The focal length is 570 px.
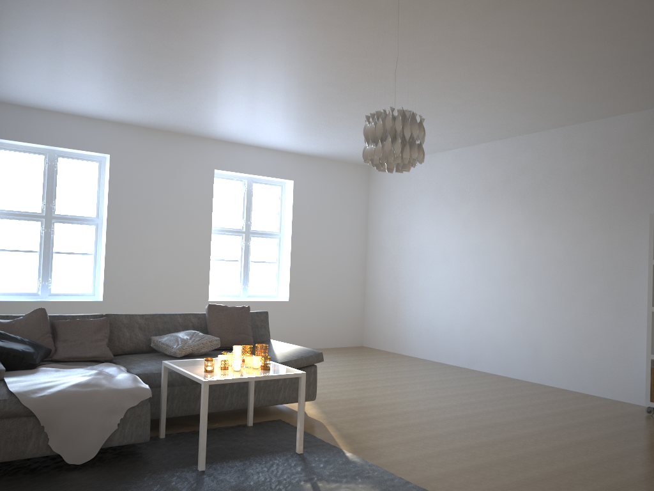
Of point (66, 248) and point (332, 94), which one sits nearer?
point (332, 94)

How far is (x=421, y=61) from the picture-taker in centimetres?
439

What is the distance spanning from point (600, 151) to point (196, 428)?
4.68m

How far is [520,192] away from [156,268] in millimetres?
4430

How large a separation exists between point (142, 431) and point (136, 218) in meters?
3.98

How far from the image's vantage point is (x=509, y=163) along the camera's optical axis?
6655 mm

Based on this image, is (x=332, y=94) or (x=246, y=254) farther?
(x=246, y=254)

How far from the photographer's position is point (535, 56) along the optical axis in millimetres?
4198

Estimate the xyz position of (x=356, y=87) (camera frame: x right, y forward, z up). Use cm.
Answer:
(26, 507, 149)

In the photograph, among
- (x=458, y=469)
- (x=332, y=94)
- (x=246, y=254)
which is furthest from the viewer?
(x=246, y=254)

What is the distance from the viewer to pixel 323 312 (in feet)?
27.4

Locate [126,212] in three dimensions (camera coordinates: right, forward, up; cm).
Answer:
(-239, 675, 50)

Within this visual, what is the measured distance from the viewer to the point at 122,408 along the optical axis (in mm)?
3241

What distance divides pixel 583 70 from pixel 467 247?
302 cm

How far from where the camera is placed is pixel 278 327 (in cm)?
791

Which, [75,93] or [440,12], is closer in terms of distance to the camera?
[440,12]

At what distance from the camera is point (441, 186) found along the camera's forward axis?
297 inches

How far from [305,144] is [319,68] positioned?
281cm

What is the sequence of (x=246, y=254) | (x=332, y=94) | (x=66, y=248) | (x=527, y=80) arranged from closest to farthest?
1. (x=527, y=80)
2. (x=332, y=94)
3. (x=66, y=248)
4. (x=246, y=254)

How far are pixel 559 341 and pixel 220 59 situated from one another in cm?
441

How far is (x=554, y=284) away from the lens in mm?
6105

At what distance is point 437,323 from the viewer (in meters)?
7.50

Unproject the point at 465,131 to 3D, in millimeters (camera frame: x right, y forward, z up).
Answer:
(1582, 6448, 1400)
